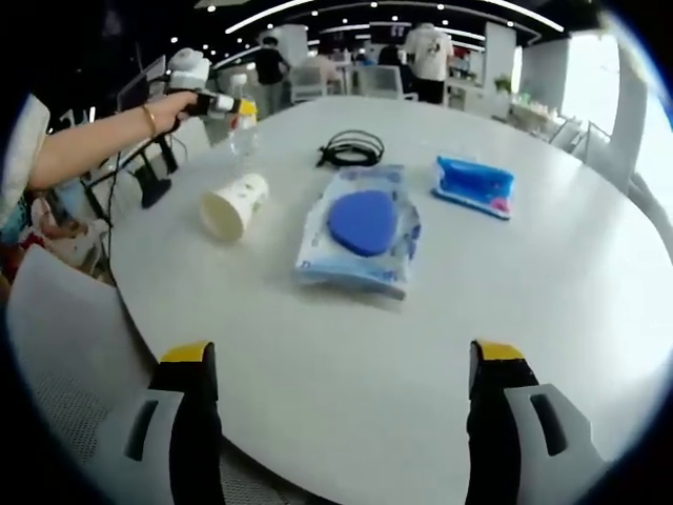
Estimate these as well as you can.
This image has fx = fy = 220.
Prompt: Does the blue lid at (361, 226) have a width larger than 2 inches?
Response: Yes.

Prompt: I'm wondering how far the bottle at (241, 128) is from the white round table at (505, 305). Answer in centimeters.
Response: Approx. 48.6 centimeters.

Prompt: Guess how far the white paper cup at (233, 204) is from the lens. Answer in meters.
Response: Approx. 0.224 meters.

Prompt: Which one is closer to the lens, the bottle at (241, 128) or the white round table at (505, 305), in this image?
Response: The white round table.

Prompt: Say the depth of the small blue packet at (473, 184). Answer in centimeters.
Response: Approx. 28.7 centimeters.

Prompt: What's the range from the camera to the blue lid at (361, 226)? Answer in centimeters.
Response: Approx. 24.4 centimeters.

